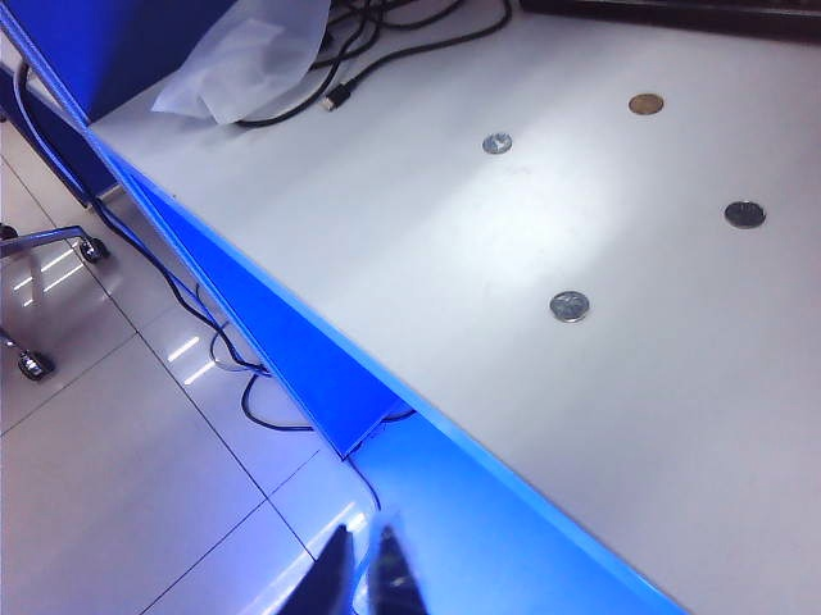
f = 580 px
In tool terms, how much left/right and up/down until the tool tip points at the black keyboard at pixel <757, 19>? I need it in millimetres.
right by 218, then up by 43
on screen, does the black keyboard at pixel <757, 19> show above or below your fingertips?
above
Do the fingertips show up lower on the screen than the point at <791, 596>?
no
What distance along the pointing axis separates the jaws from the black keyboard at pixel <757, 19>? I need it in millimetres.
355
